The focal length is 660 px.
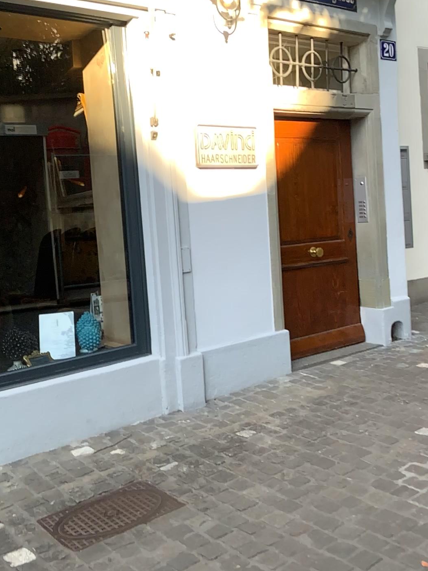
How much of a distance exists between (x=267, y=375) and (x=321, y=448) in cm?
102

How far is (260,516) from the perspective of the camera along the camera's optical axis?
111 inches

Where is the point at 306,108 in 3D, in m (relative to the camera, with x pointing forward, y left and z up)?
(4.56, -0.66, 1.25)

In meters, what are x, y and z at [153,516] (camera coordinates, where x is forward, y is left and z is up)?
(2.90, 0.26, -0.99)

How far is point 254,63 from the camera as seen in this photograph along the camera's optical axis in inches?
167

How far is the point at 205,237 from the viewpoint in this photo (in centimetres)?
410

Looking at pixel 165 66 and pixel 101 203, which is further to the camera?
pixel 101 203

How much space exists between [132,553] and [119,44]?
2.69 metres

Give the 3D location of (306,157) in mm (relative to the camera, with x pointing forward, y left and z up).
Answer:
(4786, -686, 942)

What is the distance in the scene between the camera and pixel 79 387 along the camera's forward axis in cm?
361

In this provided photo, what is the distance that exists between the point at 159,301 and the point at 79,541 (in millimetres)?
1563

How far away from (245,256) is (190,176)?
67 centimetres

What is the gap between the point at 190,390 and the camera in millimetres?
4045

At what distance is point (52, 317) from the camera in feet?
13.6

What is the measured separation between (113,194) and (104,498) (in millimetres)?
2024

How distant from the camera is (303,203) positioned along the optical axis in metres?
4.85

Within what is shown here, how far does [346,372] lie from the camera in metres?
4.96

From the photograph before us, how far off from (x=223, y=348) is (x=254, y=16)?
2.16 metres

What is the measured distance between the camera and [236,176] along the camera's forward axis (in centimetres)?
418
